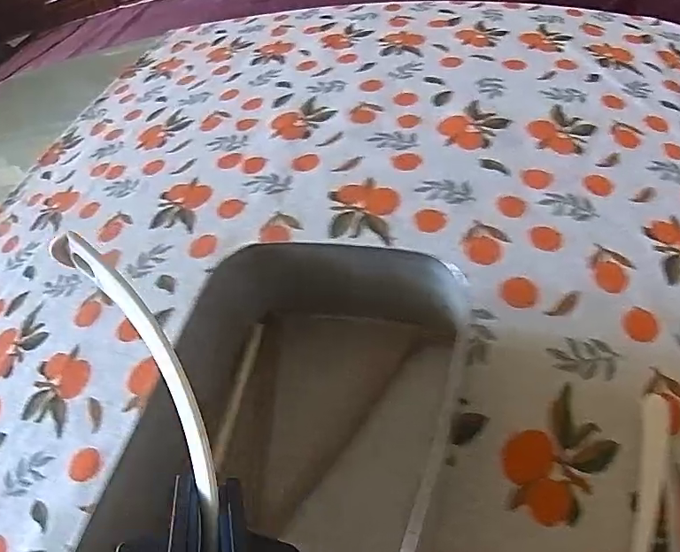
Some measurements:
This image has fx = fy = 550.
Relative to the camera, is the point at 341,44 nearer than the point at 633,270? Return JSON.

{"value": false}

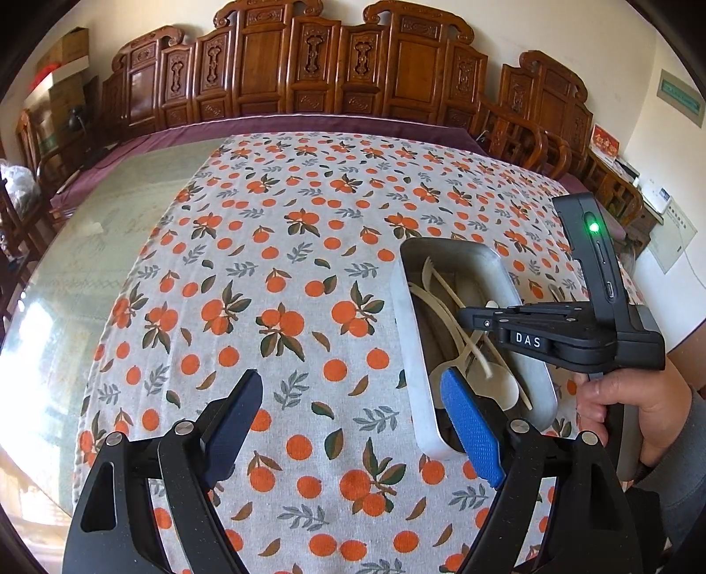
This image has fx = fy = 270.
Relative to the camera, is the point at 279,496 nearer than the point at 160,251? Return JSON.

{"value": true}

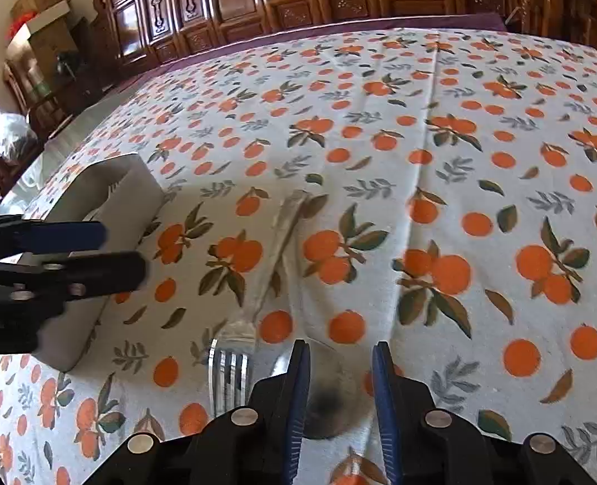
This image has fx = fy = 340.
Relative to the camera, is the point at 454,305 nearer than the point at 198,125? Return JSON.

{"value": true}

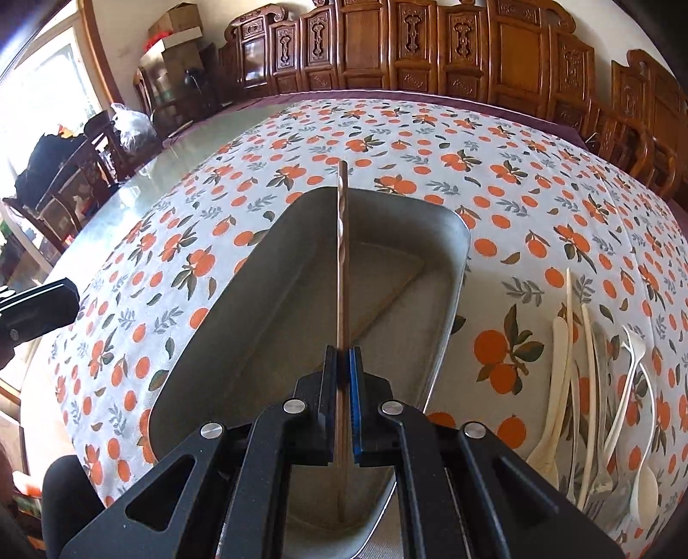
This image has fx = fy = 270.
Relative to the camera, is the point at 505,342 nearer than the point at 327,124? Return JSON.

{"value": true}

